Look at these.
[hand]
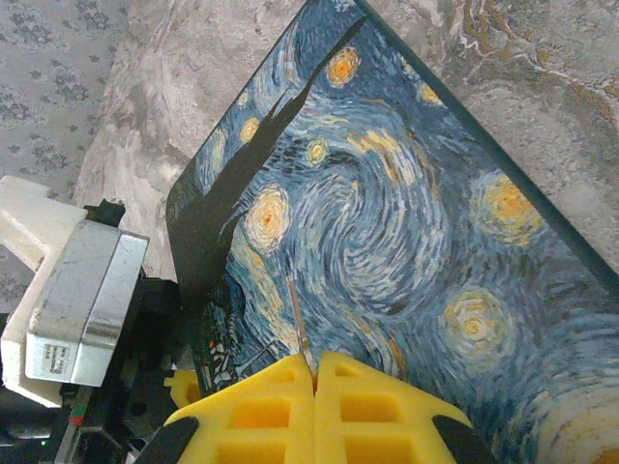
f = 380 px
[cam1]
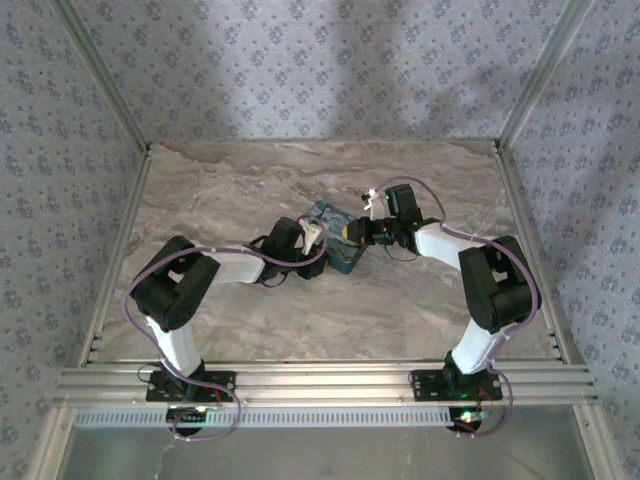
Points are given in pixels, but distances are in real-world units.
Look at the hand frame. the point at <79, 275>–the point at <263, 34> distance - 247mm.
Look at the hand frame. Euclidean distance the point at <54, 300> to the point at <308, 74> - 105mm.
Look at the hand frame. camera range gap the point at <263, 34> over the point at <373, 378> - 215mm.
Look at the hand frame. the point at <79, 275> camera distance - 113mm.
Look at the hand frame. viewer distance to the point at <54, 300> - 107mm.
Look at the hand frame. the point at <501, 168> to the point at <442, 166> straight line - 13mm.
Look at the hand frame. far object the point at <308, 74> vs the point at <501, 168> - The point at <308, 74>.
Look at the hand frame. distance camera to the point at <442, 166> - 90mm.
